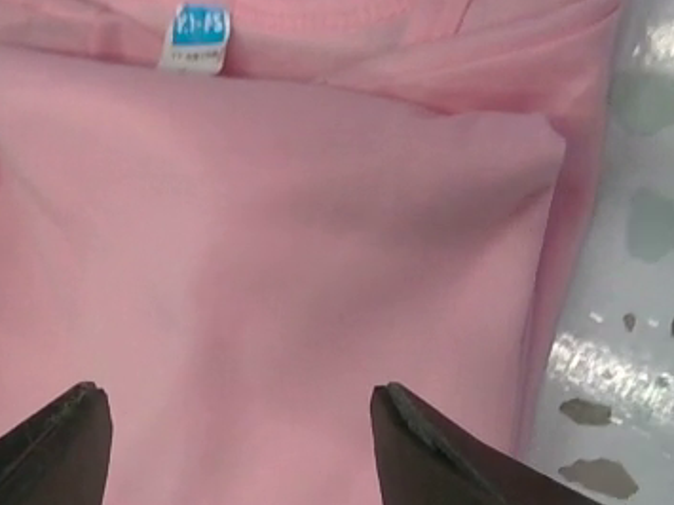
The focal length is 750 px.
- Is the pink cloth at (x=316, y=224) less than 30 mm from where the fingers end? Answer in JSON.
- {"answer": false}
